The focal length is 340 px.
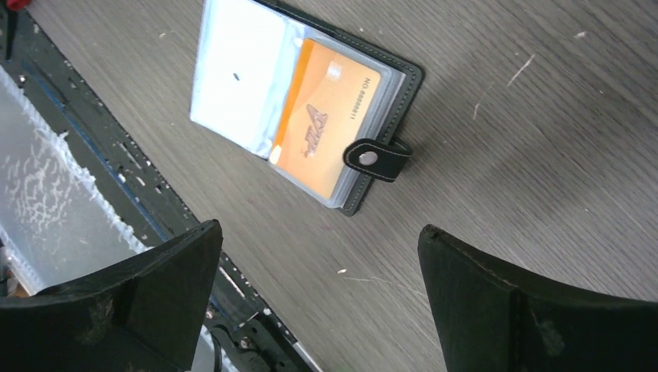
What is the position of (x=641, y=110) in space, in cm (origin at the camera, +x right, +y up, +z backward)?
(13.3, 3.2, -14.5)

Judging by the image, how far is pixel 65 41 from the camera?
1.101 feet

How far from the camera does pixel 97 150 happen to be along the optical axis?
1.208 feet

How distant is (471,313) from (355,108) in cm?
12.8

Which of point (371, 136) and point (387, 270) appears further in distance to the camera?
point (387, 270)

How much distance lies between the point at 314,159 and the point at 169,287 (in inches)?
5.19

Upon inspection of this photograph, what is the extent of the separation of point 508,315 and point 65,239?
0.59 m

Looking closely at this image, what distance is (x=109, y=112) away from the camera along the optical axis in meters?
0.34

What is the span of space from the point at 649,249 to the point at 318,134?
0.18 m

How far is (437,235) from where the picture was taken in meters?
0.13

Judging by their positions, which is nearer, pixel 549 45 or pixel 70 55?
pixel 549 45

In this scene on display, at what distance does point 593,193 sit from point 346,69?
138 mm

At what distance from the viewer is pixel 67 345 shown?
0.198ft

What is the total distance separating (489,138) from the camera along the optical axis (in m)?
0.18

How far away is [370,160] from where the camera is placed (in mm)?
178

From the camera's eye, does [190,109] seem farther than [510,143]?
Yes

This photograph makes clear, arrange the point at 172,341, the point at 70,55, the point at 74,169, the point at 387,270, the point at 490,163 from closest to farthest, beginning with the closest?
the point at 172,341
the point at 490,163
the point at 387,270
the point at 70,55
the point at 74,169

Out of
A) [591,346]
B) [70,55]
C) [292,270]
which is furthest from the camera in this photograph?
[70,55]

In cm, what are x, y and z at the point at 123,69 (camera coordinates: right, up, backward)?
(-18.8, 10.7, -30.5)

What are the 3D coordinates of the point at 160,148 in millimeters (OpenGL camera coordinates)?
(-158, 35, -314)

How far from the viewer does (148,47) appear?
28.0 cm

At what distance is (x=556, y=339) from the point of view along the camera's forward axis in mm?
62

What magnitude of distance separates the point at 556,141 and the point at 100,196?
0.45 metres
